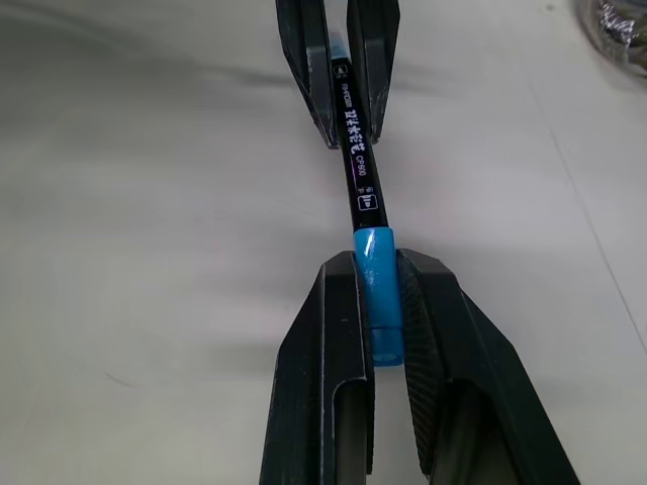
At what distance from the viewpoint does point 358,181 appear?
0.379ft

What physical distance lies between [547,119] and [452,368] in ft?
1.079

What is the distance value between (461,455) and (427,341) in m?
0.019

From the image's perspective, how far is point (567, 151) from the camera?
30.7cm

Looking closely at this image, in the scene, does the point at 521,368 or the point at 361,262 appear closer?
the point at 521,368

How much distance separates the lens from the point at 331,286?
7.7 cm

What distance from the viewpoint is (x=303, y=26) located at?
0.422ft

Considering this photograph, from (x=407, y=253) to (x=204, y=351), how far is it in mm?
101

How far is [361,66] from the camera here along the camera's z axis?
0.130 metres

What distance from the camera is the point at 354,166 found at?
0.119 meters

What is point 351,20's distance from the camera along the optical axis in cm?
13.6

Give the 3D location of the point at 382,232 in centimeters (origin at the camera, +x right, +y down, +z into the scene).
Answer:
(1.6, -0.2, 10.1)

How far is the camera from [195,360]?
15.6cm

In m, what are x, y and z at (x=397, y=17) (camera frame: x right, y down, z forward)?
(0.026, -0.075, 0.132)

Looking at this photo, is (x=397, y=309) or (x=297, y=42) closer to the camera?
(x=397, y=309)

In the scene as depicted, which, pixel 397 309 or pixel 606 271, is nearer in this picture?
pixel 397 309

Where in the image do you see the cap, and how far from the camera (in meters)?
(376,294), 0.092 meters
